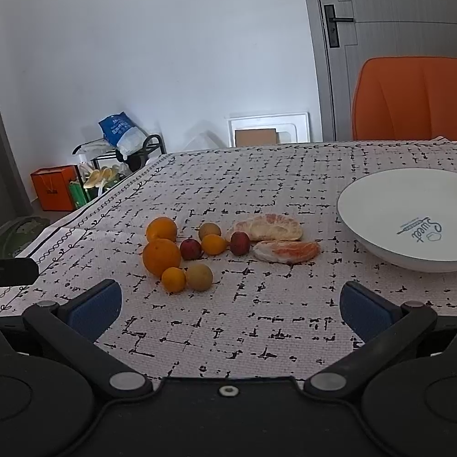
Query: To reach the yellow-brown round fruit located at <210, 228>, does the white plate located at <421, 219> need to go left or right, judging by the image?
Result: left
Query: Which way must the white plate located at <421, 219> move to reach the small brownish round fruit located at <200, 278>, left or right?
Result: left
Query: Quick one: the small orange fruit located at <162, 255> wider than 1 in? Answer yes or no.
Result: yes
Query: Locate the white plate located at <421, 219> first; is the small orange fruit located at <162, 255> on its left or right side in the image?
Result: left
